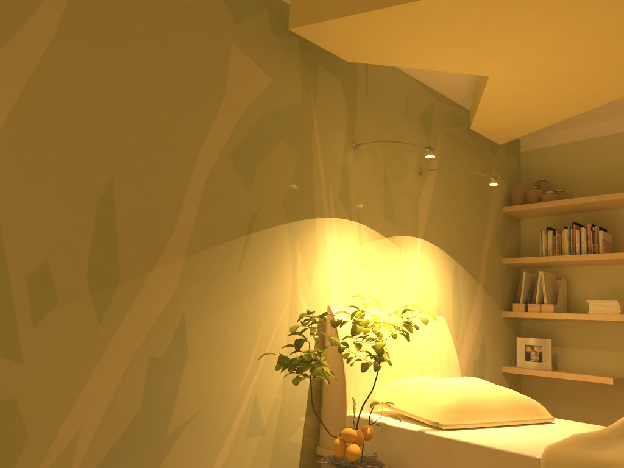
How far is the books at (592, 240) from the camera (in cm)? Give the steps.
Endpoints: (591, 223), (592, 253)
Actual span: about 21.1 cm
Apparent span = sqrt((592 - 591)^2 + (253 - 223)^2) = 30 px
Focal length: about 540 px
Depth = focal length * actual span / apparent span = 540 * 21.1 / 30 = 379.8 cm
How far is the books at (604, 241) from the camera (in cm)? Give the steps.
Endpoints: (603, 230), (604, 253)
Actual span: about 15.4 cm
Apparent span = sqrt((604 - 603)^2 + (253 - 230)^2) = 23 px
Depth = focal length * actual span / apparent span = 540 * 15.4 / 23 = 361.6 cm
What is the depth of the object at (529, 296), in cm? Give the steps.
Endpoints: (532, 277), (521, 312)
Actual span: about 27.9 cm
Apparent span = sqrt((532 - 521)^2 + (312 - 277)^2) = 37 px
Depth = focal length * actual span / apparent span = 540 * 27.9 / 37 = 407.2 cm
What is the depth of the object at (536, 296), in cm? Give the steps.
Endpoints: (539, 275), (530, 312)
Actual span: about 28.4 cm
Apparent span = sqrt((539 - 530)^2 + (312 - 275)^2) = 38 px
Depth = focal length * actual span / apparent span = 540 * 28.4 / 38 = 403.6 cm
